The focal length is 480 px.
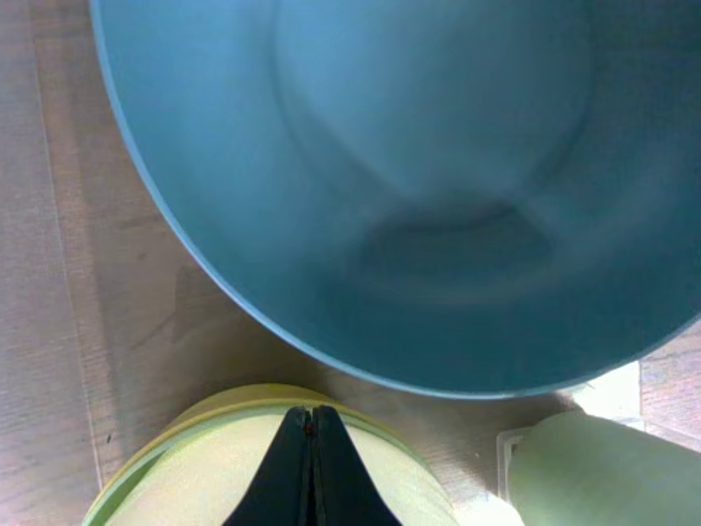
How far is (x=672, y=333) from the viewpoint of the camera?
0.143 metres

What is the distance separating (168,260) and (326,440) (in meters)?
0.127

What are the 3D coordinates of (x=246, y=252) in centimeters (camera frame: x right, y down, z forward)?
(-3.1, -0.3, 13.9)

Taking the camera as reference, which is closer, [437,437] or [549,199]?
[549,199]

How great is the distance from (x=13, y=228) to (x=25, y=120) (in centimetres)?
4.0

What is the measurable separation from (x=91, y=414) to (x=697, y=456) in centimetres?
21.8

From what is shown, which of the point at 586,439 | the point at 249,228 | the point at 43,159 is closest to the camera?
the point at 249,228

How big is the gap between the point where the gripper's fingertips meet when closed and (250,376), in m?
0.103

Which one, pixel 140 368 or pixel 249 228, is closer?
pixel 249 228

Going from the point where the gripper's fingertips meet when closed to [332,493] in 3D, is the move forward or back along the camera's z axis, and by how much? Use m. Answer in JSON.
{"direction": "back", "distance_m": 0.033}

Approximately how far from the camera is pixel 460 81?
7.09 inches

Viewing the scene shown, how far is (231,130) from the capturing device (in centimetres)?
14.9

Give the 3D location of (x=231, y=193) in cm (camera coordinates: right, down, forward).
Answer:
(-3.7, -2.1, 14.4)

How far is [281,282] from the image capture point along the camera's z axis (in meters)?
0.142

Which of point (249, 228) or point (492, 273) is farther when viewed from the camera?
point (492, 273)

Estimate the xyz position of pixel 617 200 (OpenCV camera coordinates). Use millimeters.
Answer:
(94, -22, 175)

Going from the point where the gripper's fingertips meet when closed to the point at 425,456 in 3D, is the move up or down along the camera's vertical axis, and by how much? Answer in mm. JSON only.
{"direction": "down", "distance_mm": 52}

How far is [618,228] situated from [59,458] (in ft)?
0.742

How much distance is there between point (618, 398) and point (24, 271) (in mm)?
265

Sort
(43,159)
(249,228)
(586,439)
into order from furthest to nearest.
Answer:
(586,439), (43,159), (249,228)

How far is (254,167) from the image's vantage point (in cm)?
15.4

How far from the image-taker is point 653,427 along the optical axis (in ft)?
0.786

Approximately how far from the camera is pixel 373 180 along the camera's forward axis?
178 millimetres

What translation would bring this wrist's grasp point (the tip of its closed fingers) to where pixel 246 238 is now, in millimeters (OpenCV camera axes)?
(-24, -41, 47)

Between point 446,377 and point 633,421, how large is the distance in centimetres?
15.7

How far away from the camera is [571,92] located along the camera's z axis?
186mm

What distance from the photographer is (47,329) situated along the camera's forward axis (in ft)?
0.565
